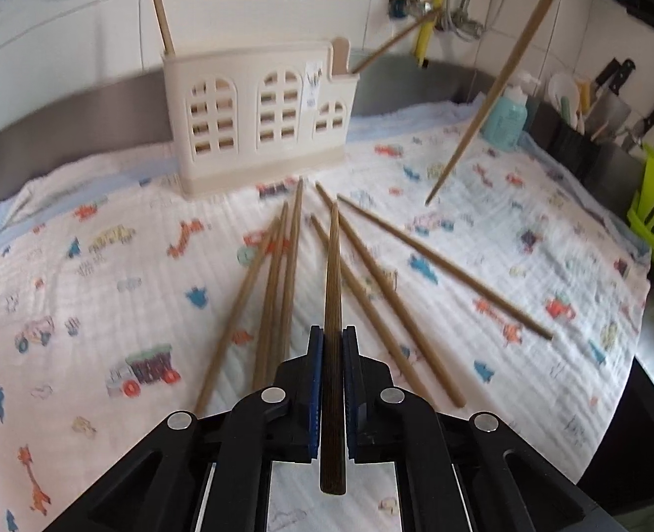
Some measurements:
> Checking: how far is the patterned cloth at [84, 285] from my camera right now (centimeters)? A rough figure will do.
19 cm.
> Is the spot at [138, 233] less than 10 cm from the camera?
No.
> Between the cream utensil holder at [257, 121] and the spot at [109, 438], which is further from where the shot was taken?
The cream utensil holder at [257, 121].
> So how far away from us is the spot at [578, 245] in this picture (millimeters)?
300 mm.
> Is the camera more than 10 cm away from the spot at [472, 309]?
Yes.
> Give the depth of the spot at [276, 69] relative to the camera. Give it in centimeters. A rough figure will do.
22 cm.
